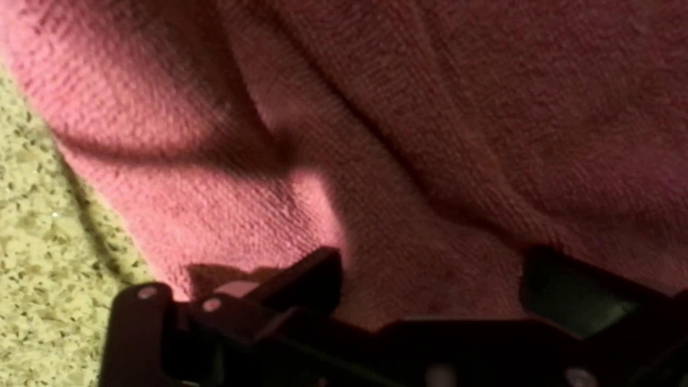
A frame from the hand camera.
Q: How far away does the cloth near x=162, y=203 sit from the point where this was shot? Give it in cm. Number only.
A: 12.6
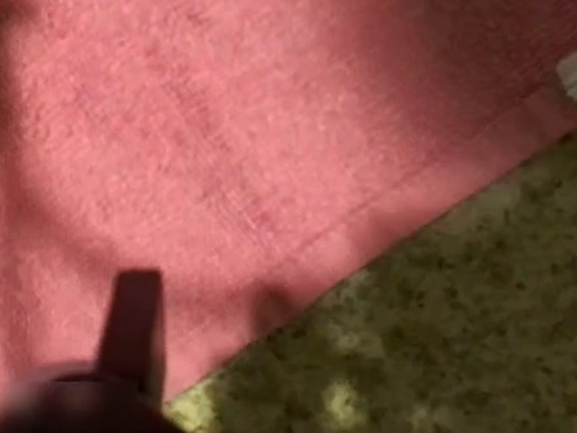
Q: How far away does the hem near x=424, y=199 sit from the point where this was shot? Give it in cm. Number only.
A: 24.0
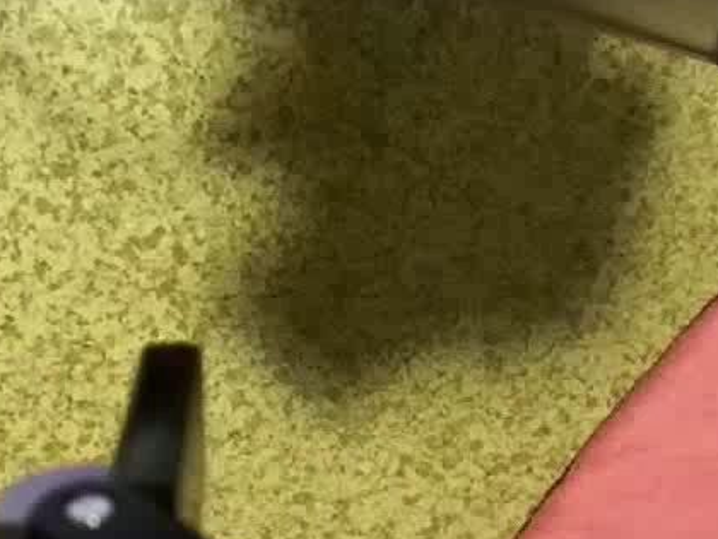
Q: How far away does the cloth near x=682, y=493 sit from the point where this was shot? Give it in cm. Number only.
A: 64.0
